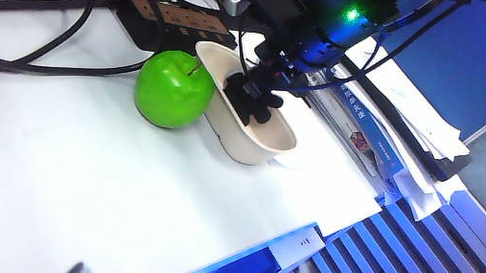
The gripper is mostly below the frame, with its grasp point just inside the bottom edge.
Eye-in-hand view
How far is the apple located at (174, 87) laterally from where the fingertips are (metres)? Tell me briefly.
It comes to 0.054 meters left.

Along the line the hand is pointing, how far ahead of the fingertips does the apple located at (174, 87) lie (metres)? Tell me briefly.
0.316 meters in the pointing direction.

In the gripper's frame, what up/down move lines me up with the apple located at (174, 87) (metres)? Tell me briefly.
It's 0.122 meters down.

